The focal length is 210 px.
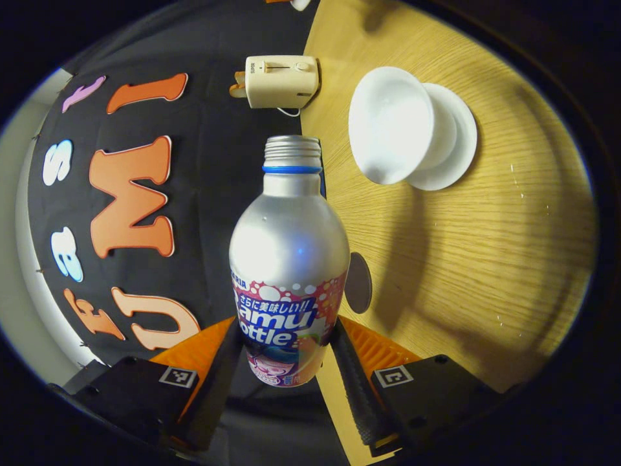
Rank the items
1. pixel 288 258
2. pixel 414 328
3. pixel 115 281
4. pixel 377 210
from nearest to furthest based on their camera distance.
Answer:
pixel 288 258
pixel 414 328
pixel 377 210
pixel 115 281

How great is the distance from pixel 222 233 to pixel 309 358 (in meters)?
0.468

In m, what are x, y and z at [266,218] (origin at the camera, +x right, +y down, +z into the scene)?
(-0.018, -0.007, 0.084)

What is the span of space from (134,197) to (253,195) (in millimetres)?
341

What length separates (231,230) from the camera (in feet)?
1.668

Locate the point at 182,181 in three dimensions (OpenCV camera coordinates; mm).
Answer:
(-328, -156, 448)

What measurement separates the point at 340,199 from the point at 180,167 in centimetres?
42.8

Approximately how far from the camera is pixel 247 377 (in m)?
0.557

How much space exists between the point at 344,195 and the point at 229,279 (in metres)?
0.405

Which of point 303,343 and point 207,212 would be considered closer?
point 303,343

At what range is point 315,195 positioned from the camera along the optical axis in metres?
0.092

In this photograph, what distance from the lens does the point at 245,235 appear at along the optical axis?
8.5 centimetres

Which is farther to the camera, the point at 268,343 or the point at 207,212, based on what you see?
the point at 207,212

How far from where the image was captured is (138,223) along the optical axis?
1.359 feet

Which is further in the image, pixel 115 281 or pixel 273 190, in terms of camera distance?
pixel 115 281

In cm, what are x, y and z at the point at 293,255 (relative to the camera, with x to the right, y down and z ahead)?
(-0.7, 1.0, 8.0)

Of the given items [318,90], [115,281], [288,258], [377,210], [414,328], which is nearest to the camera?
[288,258]

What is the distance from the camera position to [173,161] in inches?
17.14

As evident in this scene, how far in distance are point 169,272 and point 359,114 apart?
0.591m

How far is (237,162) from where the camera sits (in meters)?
0.497

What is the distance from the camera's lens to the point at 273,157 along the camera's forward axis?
0.083 meters

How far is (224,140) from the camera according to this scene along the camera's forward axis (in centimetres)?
48.3

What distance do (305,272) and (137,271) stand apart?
24.47 inches
